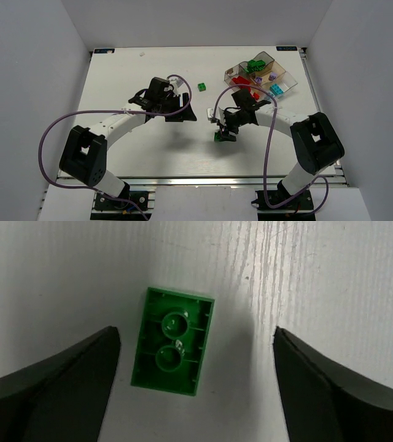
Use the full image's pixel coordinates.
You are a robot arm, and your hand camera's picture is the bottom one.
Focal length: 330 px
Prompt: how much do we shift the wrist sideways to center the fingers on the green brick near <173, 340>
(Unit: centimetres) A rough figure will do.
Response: left by 1 centimetre

